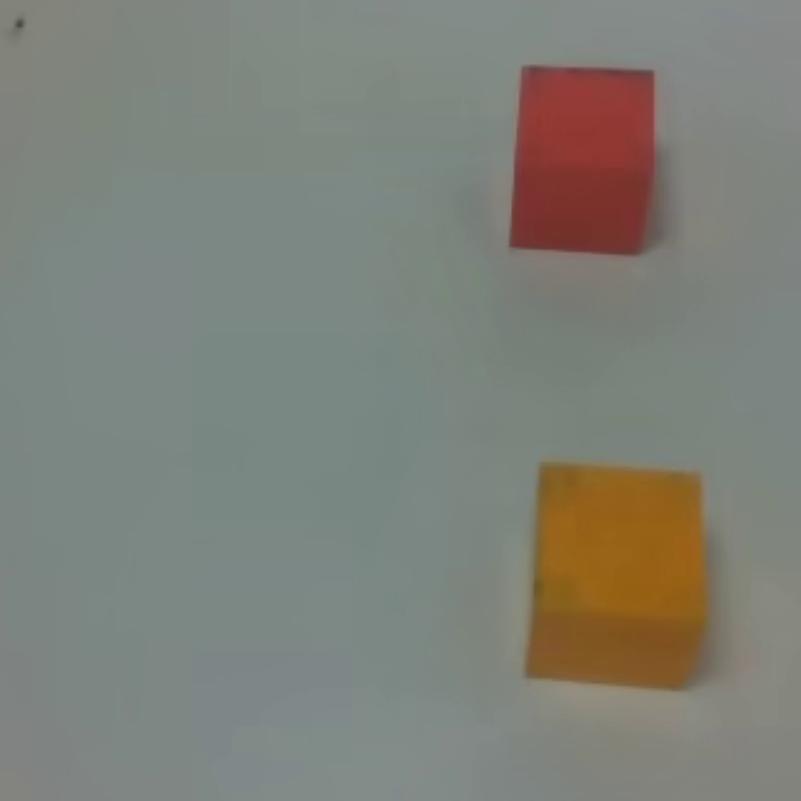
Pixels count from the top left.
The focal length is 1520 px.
Locate a red cube and estimate the distance from the camera (cm).
Answer:
(x=580, y=155), 43.8 cm
